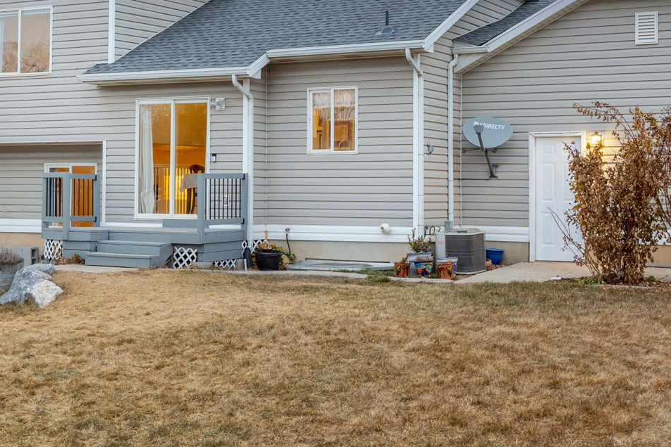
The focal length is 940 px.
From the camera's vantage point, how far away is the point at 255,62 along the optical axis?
15182 millimetres

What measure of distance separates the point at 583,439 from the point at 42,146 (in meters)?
14.5

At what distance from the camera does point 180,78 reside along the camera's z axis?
15.8 meters

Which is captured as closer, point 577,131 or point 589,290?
point 589,290

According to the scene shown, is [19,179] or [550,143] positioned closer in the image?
[550,143]

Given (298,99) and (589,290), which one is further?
(298,99)

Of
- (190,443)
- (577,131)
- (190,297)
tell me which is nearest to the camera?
(190,443)

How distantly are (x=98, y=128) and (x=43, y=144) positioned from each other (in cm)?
170

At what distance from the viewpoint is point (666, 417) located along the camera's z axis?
6.44 metres

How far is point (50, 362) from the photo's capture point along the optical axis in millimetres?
8258

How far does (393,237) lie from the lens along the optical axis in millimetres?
15193

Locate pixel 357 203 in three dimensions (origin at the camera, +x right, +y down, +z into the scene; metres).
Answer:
(0.37, -0.34, 15.43)

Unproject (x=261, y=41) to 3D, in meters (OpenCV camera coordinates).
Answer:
(-1.27, -3.12, 16.01)

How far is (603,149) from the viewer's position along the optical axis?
48.6 feet

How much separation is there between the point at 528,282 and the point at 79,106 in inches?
351

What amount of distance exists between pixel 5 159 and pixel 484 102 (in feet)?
30.9

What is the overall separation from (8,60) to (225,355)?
38.8ft

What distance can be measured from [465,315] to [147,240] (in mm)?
7260

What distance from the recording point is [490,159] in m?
15.9

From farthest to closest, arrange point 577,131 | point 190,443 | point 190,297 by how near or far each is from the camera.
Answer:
1. point 577,131
2. point 190,297
3. point 190,443

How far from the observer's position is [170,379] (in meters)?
7.66

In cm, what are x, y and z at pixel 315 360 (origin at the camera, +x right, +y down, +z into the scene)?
(-17, 116, 818)

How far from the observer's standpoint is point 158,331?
9.41 m
